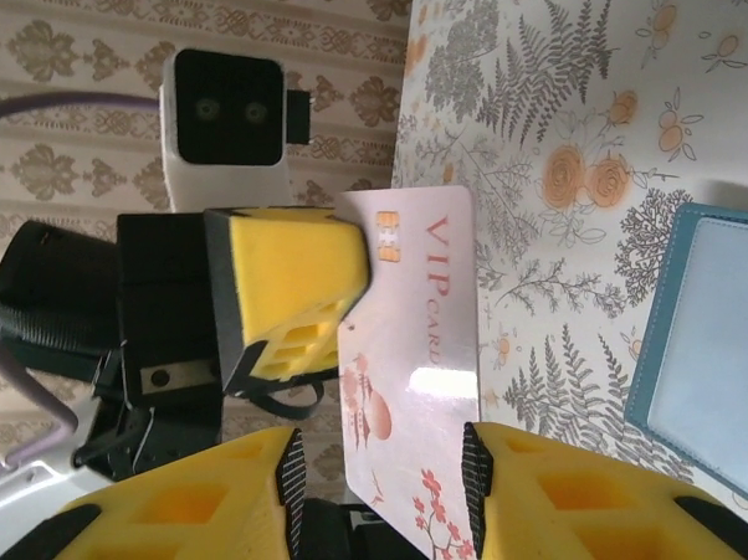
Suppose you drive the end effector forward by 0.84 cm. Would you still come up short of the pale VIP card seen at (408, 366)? yes
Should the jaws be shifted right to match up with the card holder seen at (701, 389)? yes
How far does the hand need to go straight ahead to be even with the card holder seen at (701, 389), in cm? approximately 8.3 cm
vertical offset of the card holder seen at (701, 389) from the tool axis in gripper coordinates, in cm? 5.7 cm down
